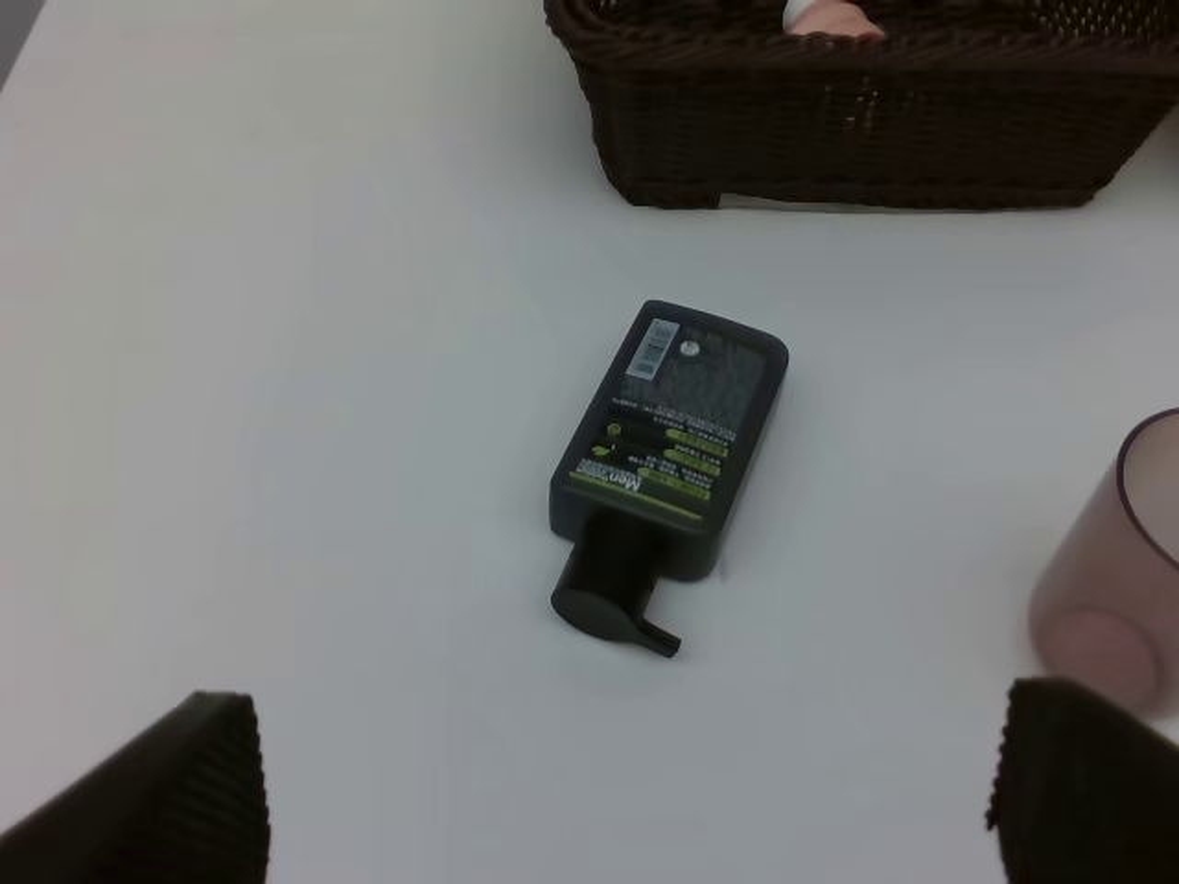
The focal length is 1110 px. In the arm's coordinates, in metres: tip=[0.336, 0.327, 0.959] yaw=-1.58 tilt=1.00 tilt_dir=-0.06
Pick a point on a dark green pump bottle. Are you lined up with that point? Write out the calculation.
Dark green pump bottle: at (673, 442)
Where the gripper would land, going straight down: below the image
Error right in the image ≈ 0.041 m
Error up in the image ≈ 0.187 m
Image right, in the arm's axes = (cos(yaw), sin(yaw)) = (cos(-1.58), sin(-1.58)) = (-0.009, -1.000)
Image up, in the arm's axes = (-sin(yaw), cos(yaw)) = (1.000, -0.009)
Move = error right · image right + error up · image up = 0.041 · (-0.009, -1.000) + 0.187 · (1.000, -0.009) = (0.187, -0.043) m
Goal = tip + move = (0.336, 0.327) + (0.187, -0.043) = (0.523, 0.284) m
Length of the move = √(0.187² + (-0.043)²) = 0.192 m
Lined up (within 0.02 m)? 0.192 ≥ 0.02, so no
